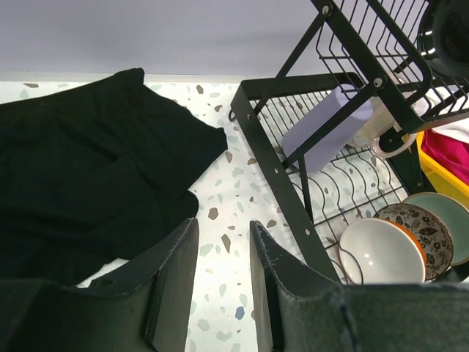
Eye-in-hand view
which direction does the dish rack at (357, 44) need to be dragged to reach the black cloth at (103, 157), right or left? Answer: left
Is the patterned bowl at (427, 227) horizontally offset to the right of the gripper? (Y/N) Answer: Y
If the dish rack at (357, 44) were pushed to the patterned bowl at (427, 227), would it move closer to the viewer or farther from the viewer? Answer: farther
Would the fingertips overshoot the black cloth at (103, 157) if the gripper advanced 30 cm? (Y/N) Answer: Y
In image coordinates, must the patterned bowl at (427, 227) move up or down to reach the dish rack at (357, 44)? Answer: up
